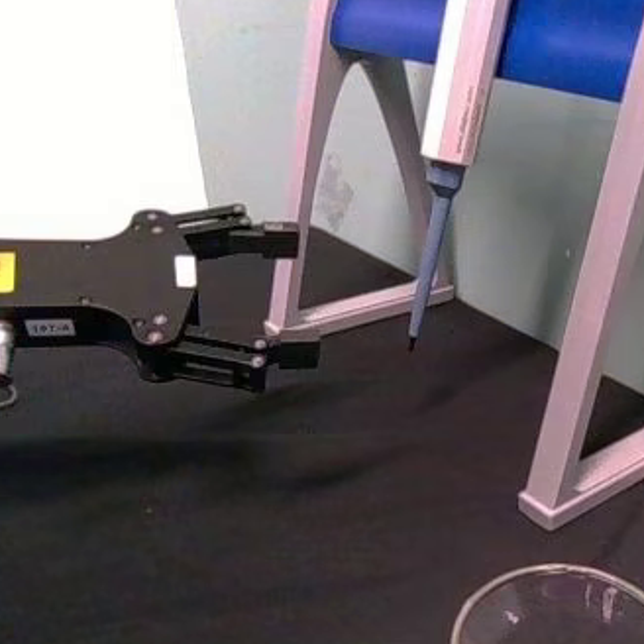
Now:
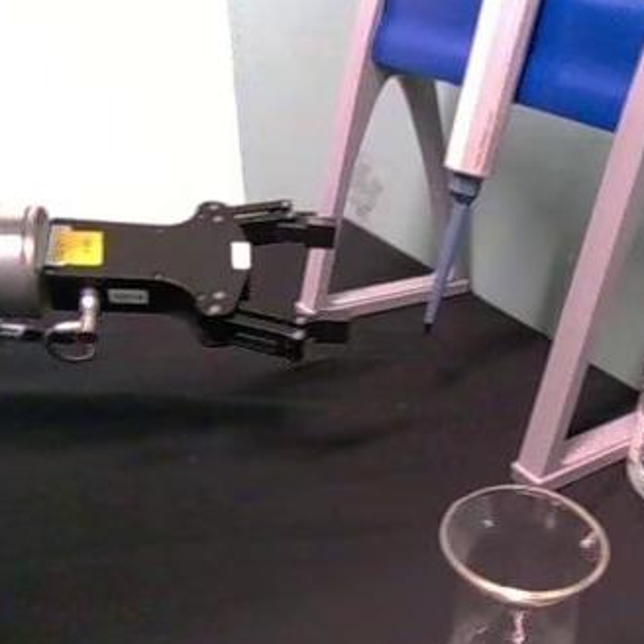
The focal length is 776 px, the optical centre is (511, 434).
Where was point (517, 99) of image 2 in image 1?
[500, 72]
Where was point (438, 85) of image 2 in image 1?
[408, 66]
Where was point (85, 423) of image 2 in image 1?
[22, 475]
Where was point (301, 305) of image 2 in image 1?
[269, 324]
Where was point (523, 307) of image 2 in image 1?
[517, 312]
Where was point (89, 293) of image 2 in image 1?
[0, 327]
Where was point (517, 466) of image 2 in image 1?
[525, 496]
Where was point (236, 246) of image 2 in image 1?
[180, 261]
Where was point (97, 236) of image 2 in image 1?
[8, 257]
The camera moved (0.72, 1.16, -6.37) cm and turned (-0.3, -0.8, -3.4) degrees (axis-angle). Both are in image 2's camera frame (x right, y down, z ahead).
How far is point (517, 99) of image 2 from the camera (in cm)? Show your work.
In image 1: (500, 72)
Lens distortion: small
With the camera's turn undone = (500, 72) rotated by (0.3, 0.8, 3.4) degrees = (532, 67)
Disparity in y = 67 - 99 = -32 px
Pixels from centre = 67 - 434 = -367 px
Depth = (focal length * move down - pixels from centre * move ahead) / disparity = (776 * 1.16 - (-367) * (-6.37)) / (-32) = (900.16 - 2337.79) / (-32) = -1437.63 / (-32) = 44.9 cm
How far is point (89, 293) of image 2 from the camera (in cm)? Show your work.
In image 1: (0, 327)
Lens distortion: small
With the camera's turn undone = (0, 327) rotated by (0.3, 0.8, 3.4) degrees = (22, 294)
Disparity in x = 22 - 89 = -67 px
Pixels from centre = 22 - 511 = -489 px
Depth = (focal length * move right - pixels from centre * move ahead) / disparity = (776 * 0.72 - (-489) * (-6.37)) / (-67) = (558.72 - 3114.93) / (-67) = -2556.21 / (-67) = 38.2 cm
